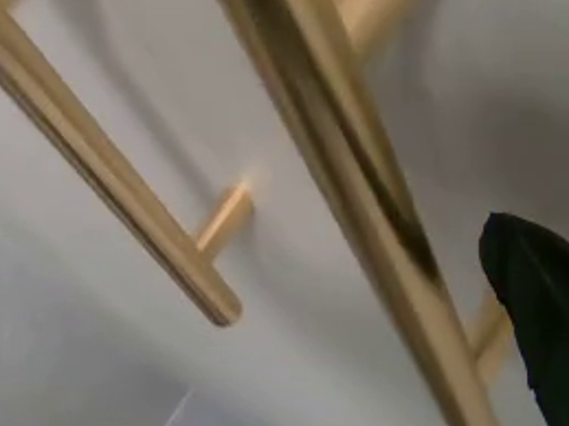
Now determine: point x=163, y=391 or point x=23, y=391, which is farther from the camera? point x=163, y=391
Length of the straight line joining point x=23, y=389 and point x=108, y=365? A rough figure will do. 95 mm
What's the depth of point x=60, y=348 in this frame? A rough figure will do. 633 mm
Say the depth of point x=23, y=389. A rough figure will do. 616 mm
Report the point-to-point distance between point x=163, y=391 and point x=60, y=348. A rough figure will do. 170 mm
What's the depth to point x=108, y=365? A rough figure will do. 686 mm
